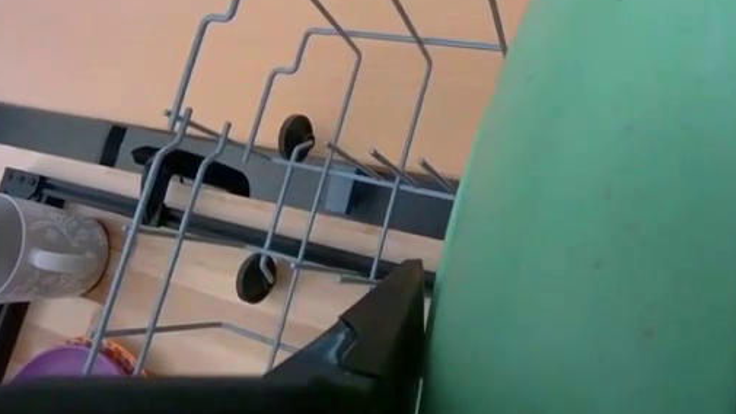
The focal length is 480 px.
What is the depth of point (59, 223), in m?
0.467
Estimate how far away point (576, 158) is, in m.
0.067
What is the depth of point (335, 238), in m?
0.425
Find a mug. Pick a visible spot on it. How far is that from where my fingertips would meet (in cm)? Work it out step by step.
Where the fingertips would meet: pixel (471, 287), depth ≈ 10.9 cm
Mug: pixel (34, 250), depth ≈ 43.1 cm
Ahead = object depth − fingertip depth = 43.1 − 10.9 = 32.2 cm
Right of the fingertips ≈ -36.7 cm
Down from the fingertips ≈ 2.1 cm
Total distance = √(ahead² + right² + down²) = √(32.2² + (-36.7)² + 2.1²) = 48.9 cm
